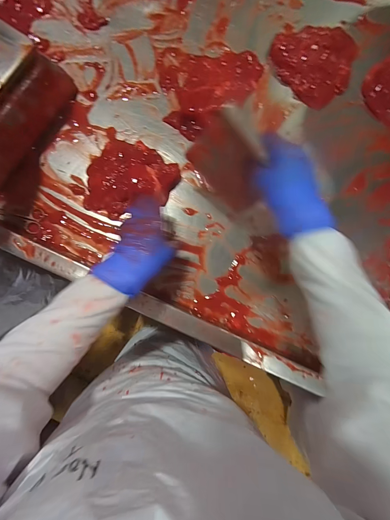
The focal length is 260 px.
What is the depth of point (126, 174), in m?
0.503
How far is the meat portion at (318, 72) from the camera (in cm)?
57.6
